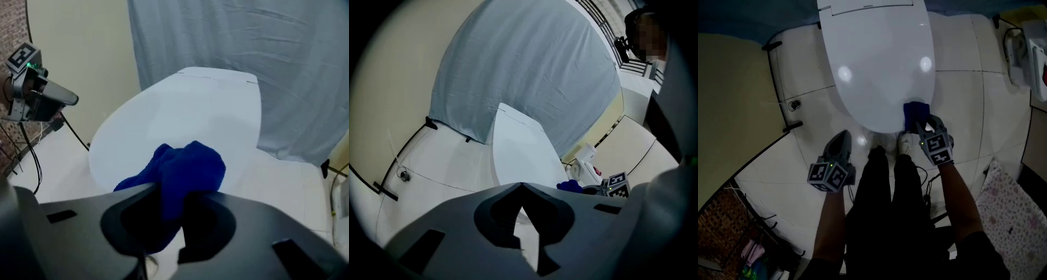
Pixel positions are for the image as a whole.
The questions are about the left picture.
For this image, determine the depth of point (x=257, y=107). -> Point (x=257, y=107) sits about 23.9 centimetres away.
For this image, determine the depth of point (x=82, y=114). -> Point (x=82, y=114) sits about 62.5 centimetres away.
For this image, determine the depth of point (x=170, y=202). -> Point (x=170, y=202) sits about 9.7 centimetres away.
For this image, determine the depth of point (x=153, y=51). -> Point (x=153, y=51) sits about 71.8 centimetres away.
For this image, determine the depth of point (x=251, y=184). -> Point (x=251, y=184) sits about 52.7 centimetres away.
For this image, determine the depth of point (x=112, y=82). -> Point (x=112, y=82) sits about 74.7 centimetres away.
